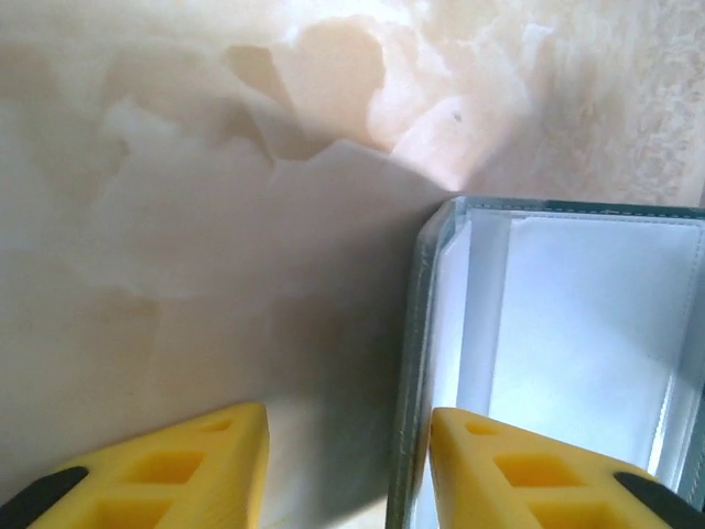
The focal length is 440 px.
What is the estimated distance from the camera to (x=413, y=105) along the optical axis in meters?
0.109

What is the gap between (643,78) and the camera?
0.790 ft

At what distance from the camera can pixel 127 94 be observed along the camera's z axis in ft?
0.209

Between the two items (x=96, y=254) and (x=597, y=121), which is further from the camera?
(x=597, y=121)

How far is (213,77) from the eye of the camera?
0.072m

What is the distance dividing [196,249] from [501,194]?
0.371 ft

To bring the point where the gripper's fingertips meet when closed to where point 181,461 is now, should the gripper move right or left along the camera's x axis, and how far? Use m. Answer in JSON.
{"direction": "left", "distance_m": 0.028}

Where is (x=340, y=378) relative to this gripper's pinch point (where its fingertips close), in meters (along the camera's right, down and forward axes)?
(-0.002, -0.006, 0.019)

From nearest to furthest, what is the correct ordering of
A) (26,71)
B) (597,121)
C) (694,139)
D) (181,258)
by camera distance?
(26,71), (181,258), (597,121), (694,139)

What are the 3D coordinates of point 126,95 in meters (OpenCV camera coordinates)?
(-0.032, -0.026, 0.064)

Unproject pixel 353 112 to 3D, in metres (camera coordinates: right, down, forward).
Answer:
(0.002, -0.034, 0.096)

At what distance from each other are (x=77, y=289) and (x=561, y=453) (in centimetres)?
8.0

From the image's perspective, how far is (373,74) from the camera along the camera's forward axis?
97 mm

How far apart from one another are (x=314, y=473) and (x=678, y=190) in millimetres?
429

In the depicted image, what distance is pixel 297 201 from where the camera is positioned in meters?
0.090

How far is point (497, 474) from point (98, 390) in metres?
0.064

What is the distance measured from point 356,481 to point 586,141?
0.585 feet

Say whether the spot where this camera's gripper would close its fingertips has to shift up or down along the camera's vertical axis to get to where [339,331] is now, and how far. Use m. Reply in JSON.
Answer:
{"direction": "up", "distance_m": 0.019}

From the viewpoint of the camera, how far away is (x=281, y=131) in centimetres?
8.4

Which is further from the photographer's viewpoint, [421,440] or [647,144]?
[647,144]

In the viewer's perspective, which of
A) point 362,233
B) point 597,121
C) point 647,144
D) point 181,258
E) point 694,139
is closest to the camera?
point 181,258

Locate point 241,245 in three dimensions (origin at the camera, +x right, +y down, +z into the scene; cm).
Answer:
(-2.0, -0.4, 8.3)

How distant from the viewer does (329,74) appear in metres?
0.089

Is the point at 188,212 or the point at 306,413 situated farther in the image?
the point at 306,413

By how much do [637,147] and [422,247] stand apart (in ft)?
0.789

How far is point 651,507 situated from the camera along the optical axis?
0.181ft

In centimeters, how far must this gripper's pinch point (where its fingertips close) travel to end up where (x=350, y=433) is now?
3.0
